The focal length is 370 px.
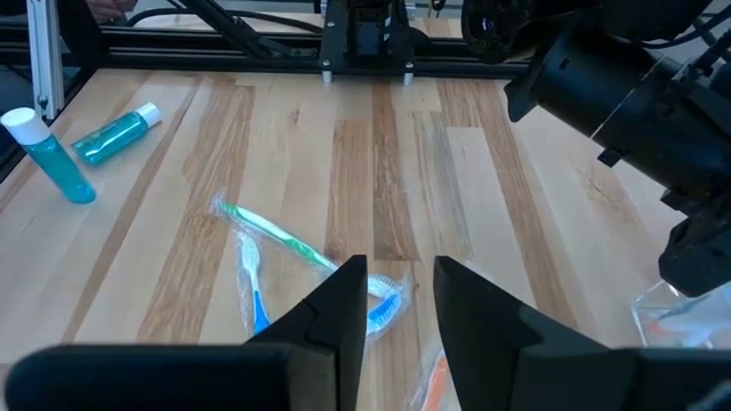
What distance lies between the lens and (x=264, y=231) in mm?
331

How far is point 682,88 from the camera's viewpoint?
0.19 meters

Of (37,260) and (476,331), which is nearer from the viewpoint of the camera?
(476,331)

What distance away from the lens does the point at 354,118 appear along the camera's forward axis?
0.44 metres

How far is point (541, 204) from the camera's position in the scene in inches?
14.42

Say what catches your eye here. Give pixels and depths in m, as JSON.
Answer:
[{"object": "toothbrushing station", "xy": [684, 311], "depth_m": 0.277}, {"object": "green brush", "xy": [274, 233], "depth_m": 0.327}]

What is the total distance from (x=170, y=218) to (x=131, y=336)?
0.11 m

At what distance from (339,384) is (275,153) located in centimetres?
35.9

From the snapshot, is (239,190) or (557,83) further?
(239,190)

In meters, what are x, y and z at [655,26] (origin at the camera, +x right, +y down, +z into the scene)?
(0.140, -0.087, 0.178)

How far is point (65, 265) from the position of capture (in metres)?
0.30

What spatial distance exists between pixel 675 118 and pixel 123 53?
586 millimetres

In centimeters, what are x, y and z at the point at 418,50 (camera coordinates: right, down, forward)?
(7.3, -21.4, 50.9)

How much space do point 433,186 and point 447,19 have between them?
1.228ft

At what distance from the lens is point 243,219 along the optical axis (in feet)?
1.11

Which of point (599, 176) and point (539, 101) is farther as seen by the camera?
point (599, 176)

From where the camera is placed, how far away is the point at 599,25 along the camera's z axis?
198 mm

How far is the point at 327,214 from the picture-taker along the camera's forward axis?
34.9 cm
